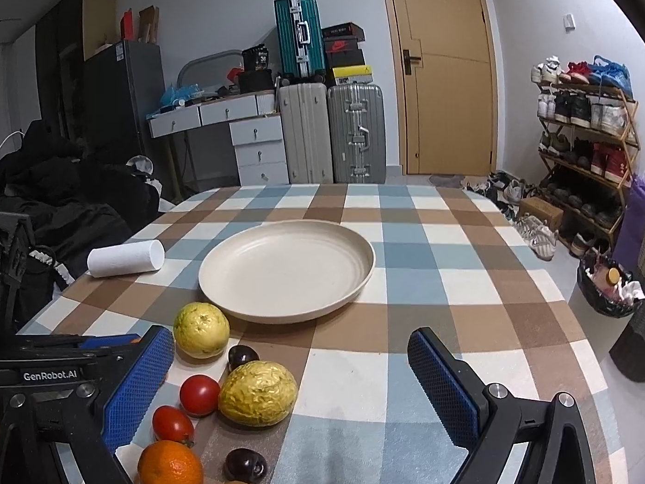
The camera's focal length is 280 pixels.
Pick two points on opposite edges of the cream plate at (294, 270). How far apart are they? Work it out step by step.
Real size ≈ 20.5 cm
Opposite edges: (199, 284), (374, 259)
Size in pixels = √((374 - 199)² + (284 - 259)²) = 177 px
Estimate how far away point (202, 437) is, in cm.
17.4
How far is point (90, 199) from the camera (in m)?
0.707
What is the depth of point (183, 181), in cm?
251.1
